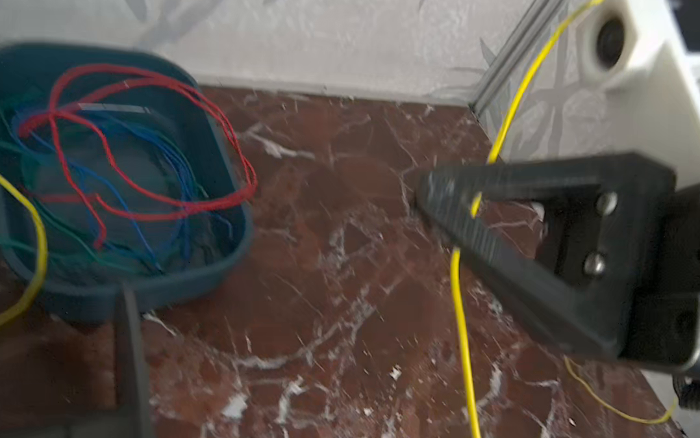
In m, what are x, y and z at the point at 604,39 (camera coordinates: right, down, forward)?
(0.109, -0.071, 0.173)

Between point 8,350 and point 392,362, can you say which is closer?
point 8,350

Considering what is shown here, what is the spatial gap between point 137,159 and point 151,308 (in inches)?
6.23

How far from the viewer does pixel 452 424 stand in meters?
0.438

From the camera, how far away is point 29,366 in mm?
348

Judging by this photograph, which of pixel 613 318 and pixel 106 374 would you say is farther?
pixel 106 374

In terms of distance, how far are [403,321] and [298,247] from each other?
0.461 ft

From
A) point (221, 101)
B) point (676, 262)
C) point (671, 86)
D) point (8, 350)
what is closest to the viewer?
point (676, 262)

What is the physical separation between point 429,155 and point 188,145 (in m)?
0.358

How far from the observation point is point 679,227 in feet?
0.419

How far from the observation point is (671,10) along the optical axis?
157 millimetres

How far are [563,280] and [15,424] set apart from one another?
362 mm

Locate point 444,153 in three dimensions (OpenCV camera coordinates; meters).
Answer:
(0.161, -0.101, 0.714)

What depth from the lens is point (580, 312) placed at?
5.07 inches

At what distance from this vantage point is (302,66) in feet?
2.219

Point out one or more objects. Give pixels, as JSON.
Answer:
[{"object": "yellow cable", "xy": [460, 316]}]

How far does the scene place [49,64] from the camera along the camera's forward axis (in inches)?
17.45

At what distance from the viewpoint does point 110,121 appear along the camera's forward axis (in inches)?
18.58
